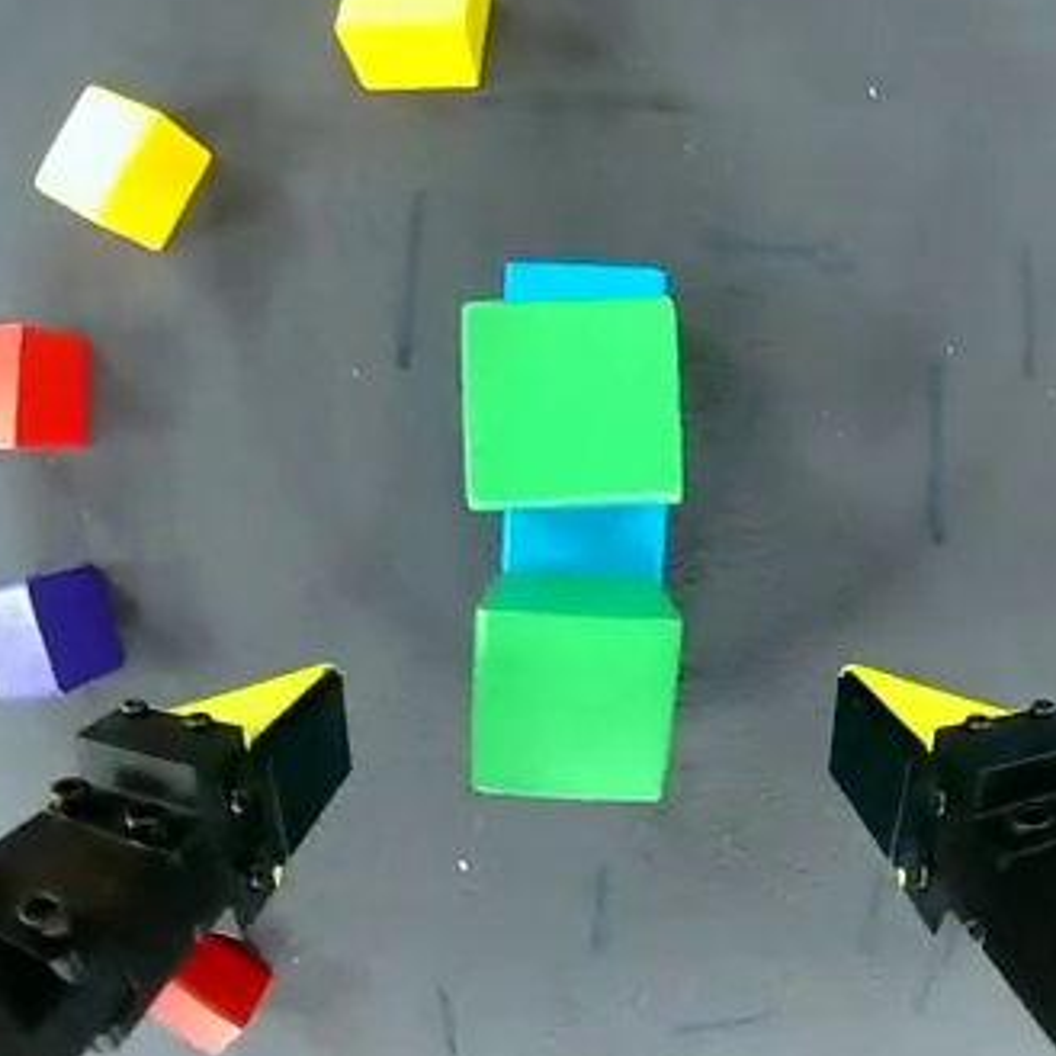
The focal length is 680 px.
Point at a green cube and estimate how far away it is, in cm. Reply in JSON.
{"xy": [576, 656], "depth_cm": 9.4}
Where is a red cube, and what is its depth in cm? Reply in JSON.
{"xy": [49, 373], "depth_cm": 12.7}
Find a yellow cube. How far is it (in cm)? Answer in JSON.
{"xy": [126, 165], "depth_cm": 11.8}
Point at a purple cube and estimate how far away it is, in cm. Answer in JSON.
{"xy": [49, 637], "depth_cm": 11.6}
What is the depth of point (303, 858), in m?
0.146
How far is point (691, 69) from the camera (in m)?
0.156
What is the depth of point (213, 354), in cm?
14.7
